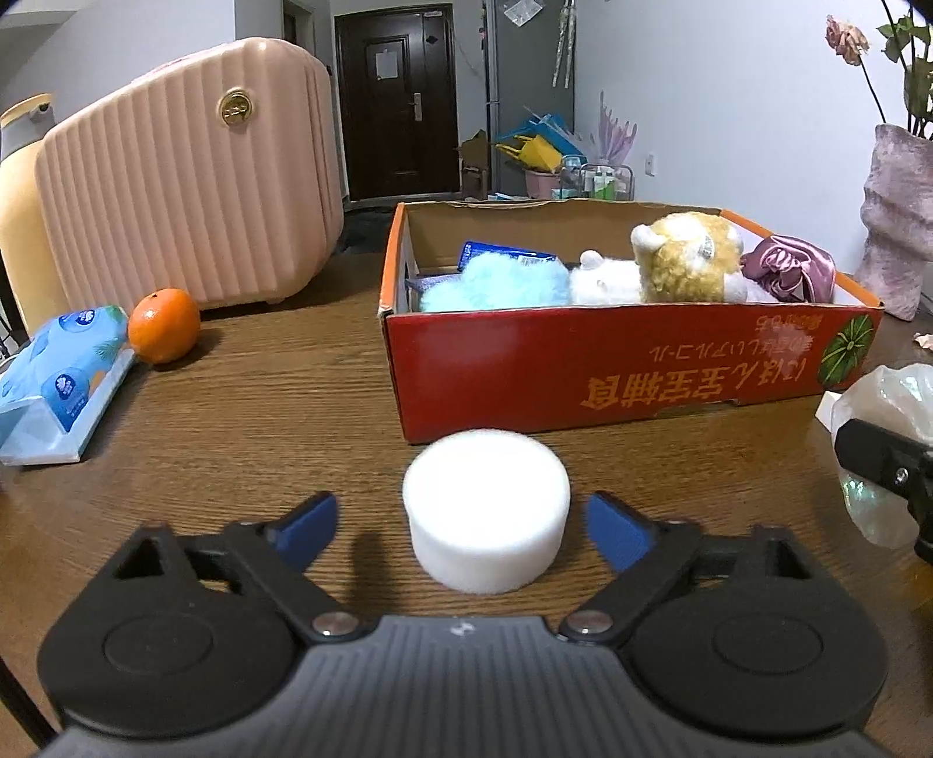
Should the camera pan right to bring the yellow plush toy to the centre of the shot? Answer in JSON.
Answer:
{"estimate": "yes"}
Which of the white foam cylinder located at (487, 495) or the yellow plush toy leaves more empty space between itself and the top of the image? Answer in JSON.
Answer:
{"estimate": "the white foam cylinder"}
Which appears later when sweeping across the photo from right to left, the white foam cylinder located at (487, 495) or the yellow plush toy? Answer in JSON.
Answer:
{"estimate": "the white foam cylinder"}
